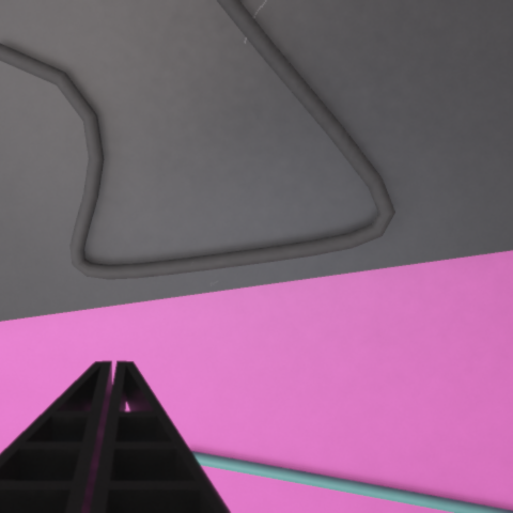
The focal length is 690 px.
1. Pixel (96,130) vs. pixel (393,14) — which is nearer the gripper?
That would be pixel (96,130).
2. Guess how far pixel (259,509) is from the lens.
Around 28.8 cm.
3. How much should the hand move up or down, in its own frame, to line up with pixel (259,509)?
Just 11.0 cm down.
